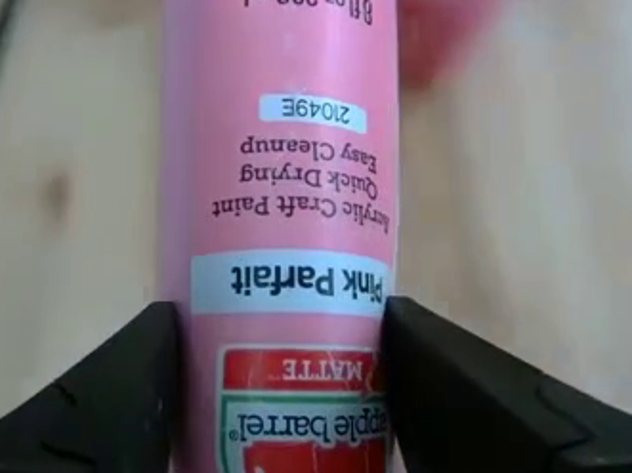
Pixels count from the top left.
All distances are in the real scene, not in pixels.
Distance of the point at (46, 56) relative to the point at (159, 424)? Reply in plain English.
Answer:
Just about 19.7 centimetres.
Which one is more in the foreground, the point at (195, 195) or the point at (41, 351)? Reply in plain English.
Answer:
The point at (195, 195) is closest.
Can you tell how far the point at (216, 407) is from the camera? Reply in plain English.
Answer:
I'd say 9.2 centimetres.
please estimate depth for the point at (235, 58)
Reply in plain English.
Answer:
Looks like 10.6 centimetres.
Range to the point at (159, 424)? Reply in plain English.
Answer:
I'd say 8.3 centimetres.
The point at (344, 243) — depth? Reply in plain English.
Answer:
Close to 10.2 centimetres.
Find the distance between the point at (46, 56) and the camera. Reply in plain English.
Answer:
Roughly 23.3 centimetres from the viewpoint.
